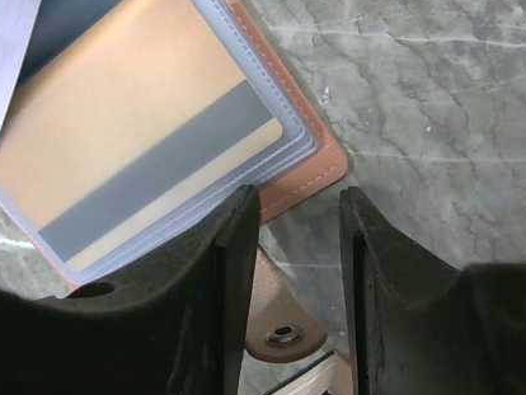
To set a sponge in the same half of the image as the thin pale credit card seen at x=145, y=112, should the robot put it in the left or right half? left
From the middle of the image, which direction, left or right, should a sideways sweep go so that it meets the thin pale credit card seen at x=145, y=112 on its way to the border? left
